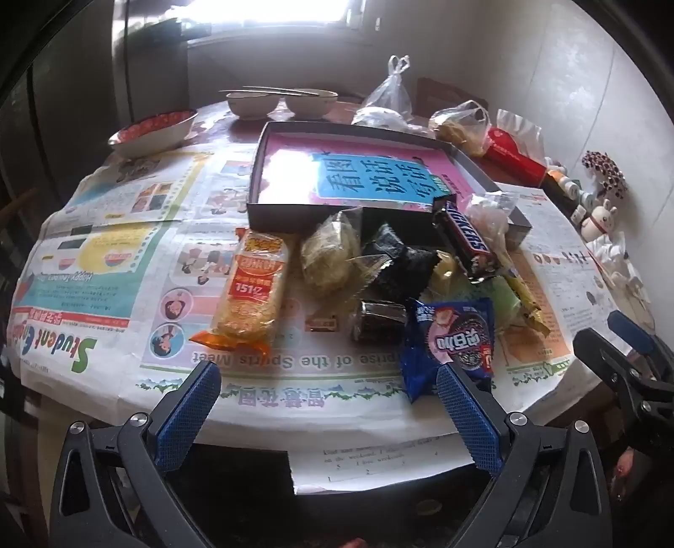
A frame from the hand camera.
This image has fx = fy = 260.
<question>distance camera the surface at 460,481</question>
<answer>Roughly 4.5 inches.</answer>
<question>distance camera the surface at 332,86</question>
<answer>Roughly 40.8 inches.</answer>
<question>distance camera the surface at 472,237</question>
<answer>Roughly 6.7 inches.</answer>
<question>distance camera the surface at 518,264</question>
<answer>Roughly 9.7 inches.</answer>
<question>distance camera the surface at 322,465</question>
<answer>Roughly 4.7 inches.</answer>
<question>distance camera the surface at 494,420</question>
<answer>Roughly 2.5 inches.</answer>
